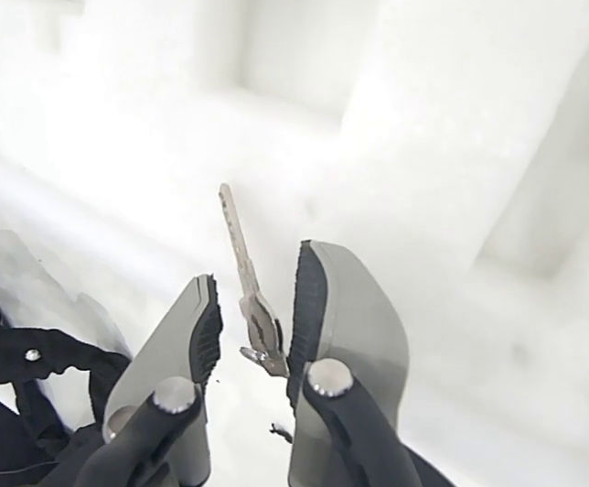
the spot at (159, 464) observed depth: 6.9 centimeters.
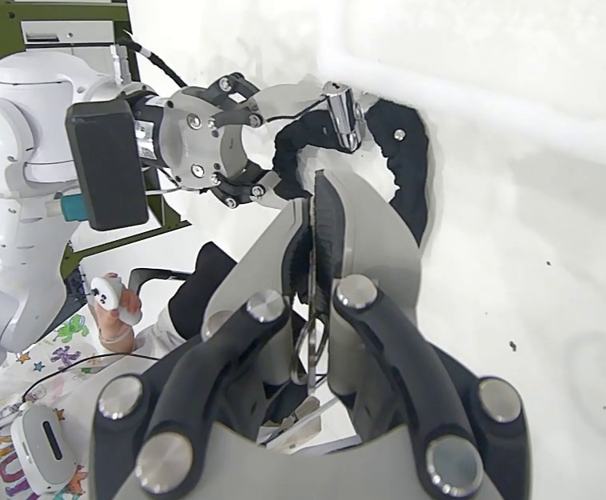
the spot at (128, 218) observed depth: 21.8 centimeters.
